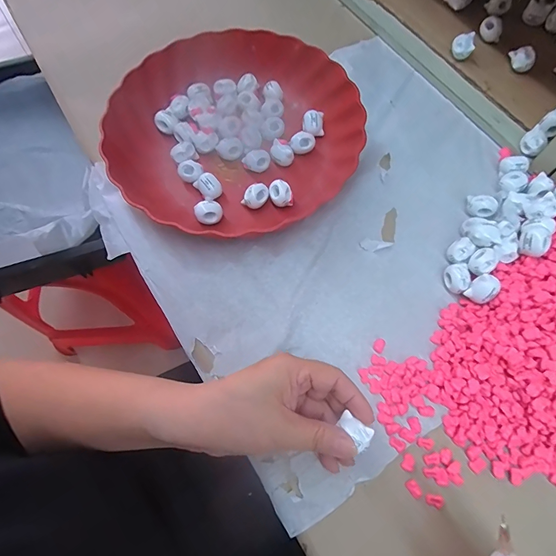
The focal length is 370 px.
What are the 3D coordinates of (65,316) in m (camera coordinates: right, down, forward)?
(-0.667, 0.121, 1.161)

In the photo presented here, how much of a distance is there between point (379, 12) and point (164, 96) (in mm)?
286

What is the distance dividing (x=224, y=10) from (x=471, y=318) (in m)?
0.77

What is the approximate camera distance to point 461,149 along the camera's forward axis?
392mm

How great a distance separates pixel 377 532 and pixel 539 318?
20.9cm

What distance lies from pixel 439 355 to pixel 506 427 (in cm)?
6.9

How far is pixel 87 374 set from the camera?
0.28 meters

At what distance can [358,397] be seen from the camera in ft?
0.86

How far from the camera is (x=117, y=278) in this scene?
79.1cm

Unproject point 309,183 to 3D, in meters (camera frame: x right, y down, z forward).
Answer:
(0.032, -0.096, 0.378)

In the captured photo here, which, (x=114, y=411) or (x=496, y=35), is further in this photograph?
(x=496, y=35)

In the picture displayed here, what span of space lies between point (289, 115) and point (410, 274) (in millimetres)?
224

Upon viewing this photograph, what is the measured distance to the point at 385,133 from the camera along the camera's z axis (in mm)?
393

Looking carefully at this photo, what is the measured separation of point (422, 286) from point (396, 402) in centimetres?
10.8

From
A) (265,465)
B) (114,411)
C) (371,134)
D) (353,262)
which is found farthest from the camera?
(371,134)

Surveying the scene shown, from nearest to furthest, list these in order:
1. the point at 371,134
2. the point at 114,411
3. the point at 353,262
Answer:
the point at 114,411, the point at 353,262, the point at 371,134

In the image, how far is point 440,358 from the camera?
304 millimetres

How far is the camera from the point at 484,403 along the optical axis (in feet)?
0.94

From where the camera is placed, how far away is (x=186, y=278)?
0.32 m

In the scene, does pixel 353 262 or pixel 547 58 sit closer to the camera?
pixel 353 262

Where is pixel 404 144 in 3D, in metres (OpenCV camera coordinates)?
(0.133, -0.140, 0.389)

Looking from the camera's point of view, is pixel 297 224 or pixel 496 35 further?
pixel 496 35

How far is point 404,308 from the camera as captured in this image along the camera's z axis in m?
0.33
